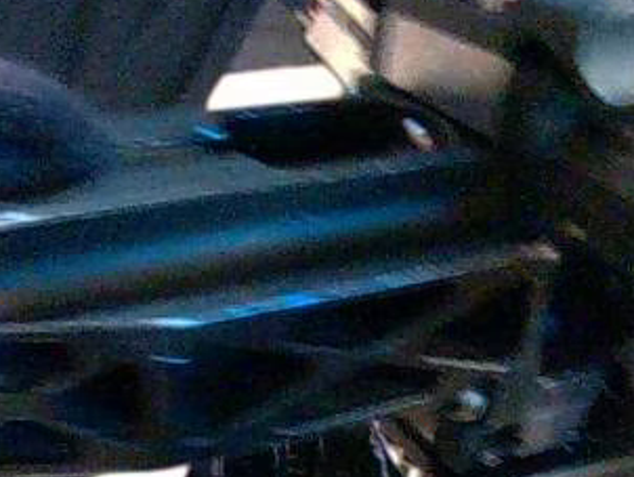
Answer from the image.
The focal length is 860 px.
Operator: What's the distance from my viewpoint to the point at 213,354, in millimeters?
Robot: 73 millimeters
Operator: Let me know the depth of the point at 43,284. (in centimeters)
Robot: 6.7 centimeters
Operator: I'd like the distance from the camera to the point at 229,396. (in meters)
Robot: 0.075 meters
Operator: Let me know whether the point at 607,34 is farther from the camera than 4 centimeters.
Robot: yes
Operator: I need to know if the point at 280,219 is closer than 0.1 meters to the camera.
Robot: yes
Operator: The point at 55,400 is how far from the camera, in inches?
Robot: 2.8 inches
